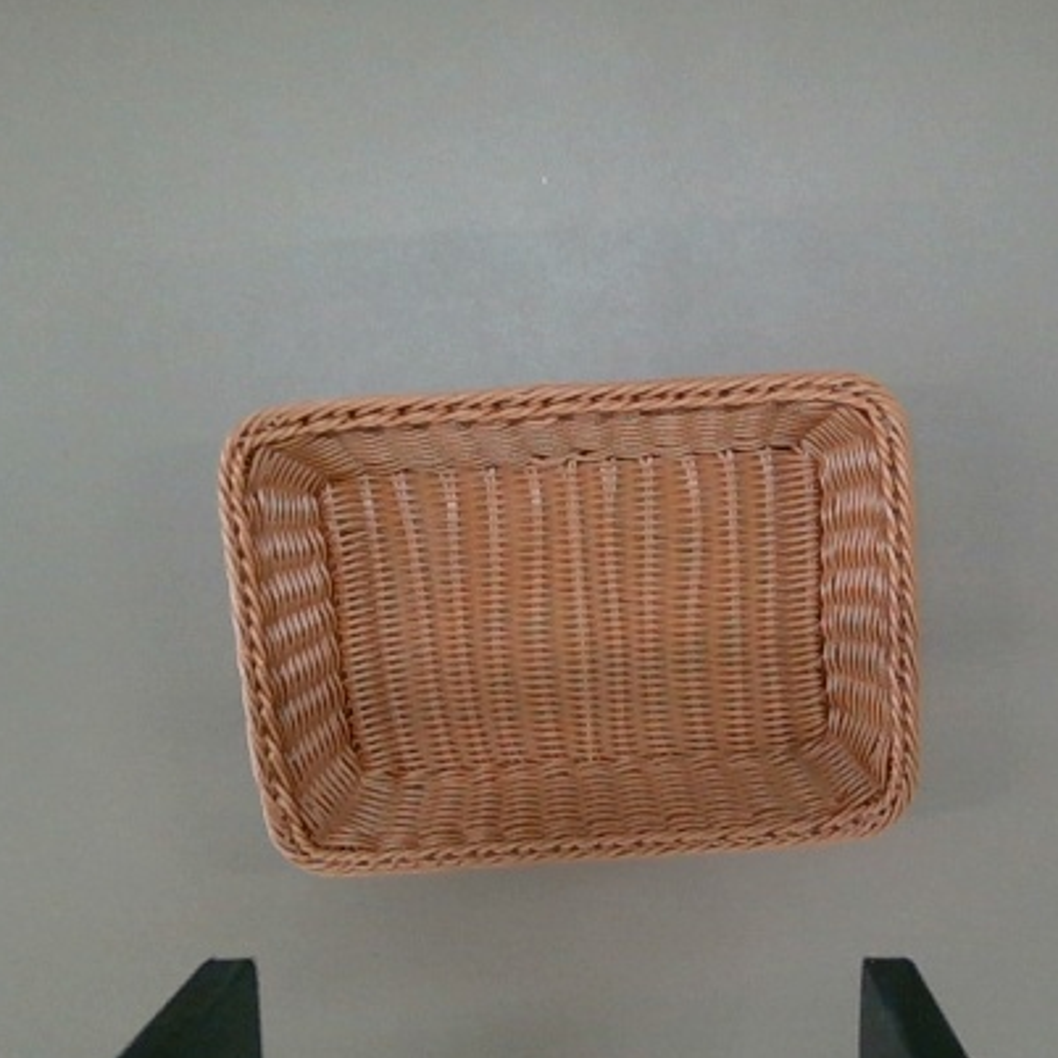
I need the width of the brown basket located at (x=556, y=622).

24 centimetres.

